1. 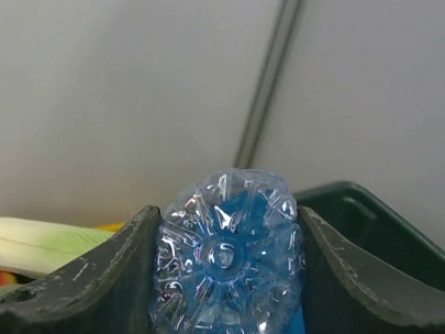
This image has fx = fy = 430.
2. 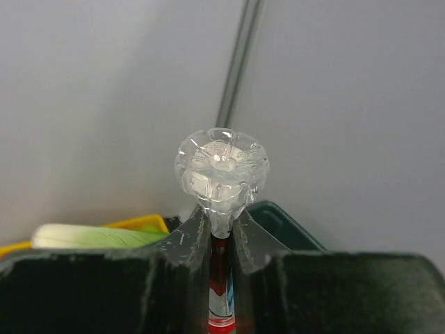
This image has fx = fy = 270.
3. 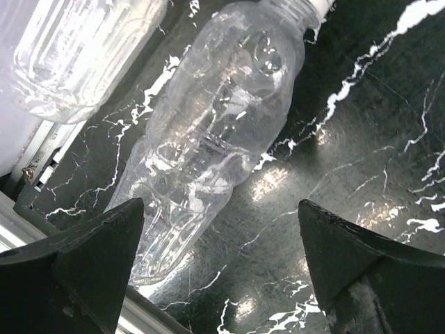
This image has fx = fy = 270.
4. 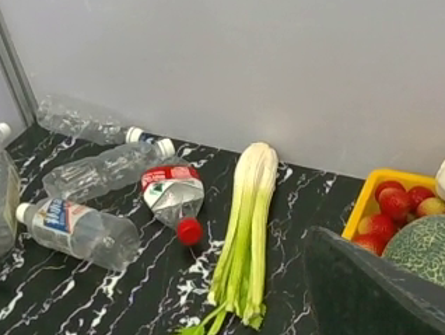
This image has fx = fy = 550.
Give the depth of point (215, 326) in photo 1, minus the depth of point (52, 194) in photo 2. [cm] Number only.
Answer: -47.5
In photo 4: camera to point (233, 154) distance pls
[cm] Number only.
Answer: 89.6
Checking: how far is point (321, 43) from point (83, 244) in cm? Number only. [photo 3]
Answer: 15.9
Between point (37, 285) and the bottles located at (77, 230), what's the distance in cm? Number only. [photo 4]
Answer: 10.0
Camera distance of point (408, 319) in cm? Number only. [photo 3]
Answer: 6.3
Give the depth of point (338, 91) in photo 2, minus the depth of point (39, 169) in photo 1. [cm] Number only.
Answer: -23.5
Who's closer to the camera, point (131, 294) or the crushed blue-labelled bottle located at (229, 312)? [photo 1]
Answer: point (131, 294)
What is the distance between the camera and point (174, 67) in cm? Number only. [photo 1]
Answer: 61.9
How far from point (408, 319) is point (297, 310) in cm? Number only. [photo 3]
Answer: 19.5
